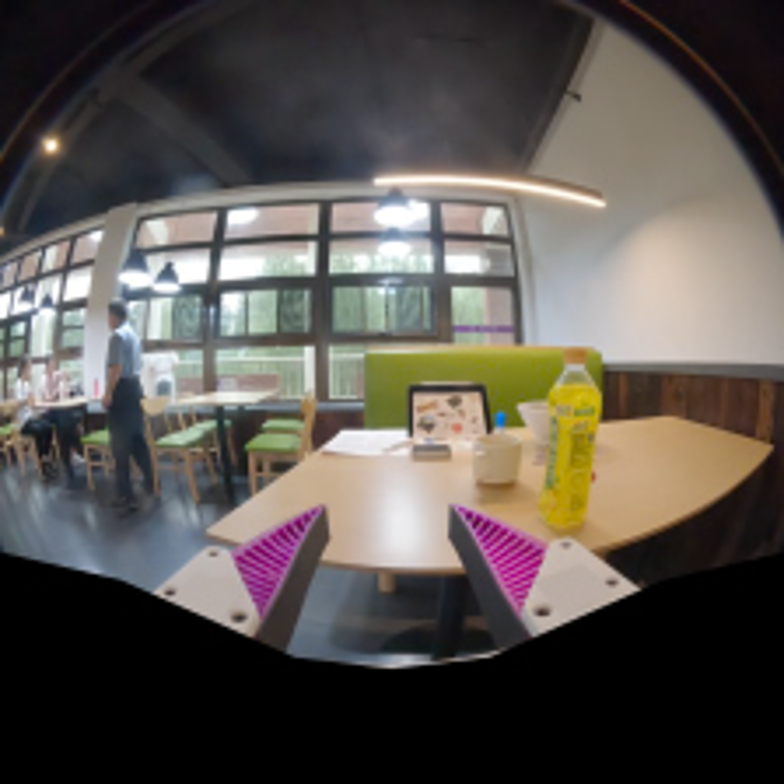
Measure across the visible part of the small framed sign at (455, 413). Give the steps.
Actual size ~ 23.6 cm
Opposite edges: (411, 413), (488, 413)
Size in pixels = 488 - 411 = 77 px
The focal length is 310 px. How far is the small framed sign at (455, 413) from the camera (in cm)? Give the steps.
Depth = focal length * actual size / size in pixels = 310 * 23.6 / 77 = 95.0 cm
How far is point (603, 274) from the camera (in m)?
1.596
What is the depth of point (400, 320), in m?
3.310
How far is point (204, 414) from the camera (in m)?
2.883
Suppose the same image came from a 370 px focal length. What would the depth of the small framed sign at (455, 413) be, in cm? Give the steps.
Depth = focal length * actual size / size in pixels = 370 * 23.6 / 77 = 113.4 cm
